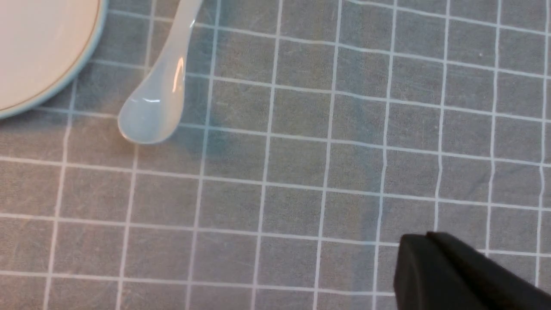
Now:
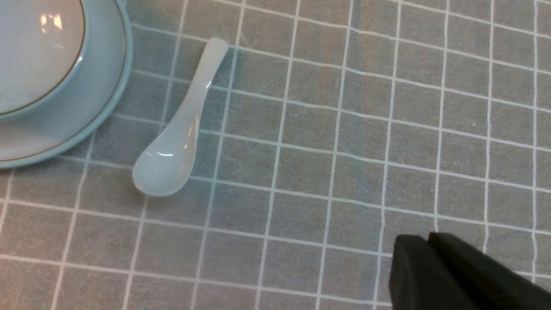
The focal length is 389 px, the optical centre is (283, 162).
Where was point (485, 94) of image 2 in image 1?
[493, 20]
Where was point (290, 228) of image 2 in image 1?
[288, 173]
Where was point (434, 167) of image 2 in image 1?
[438, 102]
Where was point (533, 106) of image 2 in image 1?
[544, 32]
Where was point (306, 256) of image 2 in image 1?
[306, 201]
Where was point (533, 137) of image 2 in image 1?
[544, 65]
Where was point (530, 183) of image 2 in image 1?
[539, 115]
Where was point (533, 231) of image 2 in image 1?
[541, 165]
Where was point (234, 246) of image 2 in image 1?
[232, 193]
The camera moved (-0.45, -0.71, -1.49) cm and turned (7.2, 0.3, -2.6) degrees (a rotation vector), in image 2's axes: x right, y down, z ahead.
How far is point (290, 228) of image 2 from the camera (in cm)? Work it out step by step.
Match in image 1: (288, 173)
Lens distortion: small
Corrected for the turn = (288, 173) rotated by (-7.2, -0.3, 2.6) degrees = (284, 223)
Parallax in x = 284 - 290 = -6 px, too small to triangulate
Depth by eye ≈ 31.7 cm
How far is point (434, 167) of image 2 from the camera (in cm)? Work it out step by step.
Match in image 1: (438, 102)
Lens distortion: small
Corrected for the turn = (438, 102) rotated by (-7.2, -0.3, 2.6) degrees = (436, 158)
Parallax in y = 158 - 167 = -9 px, too small to triangulate
Depth by eye ≈ 35.0 cm
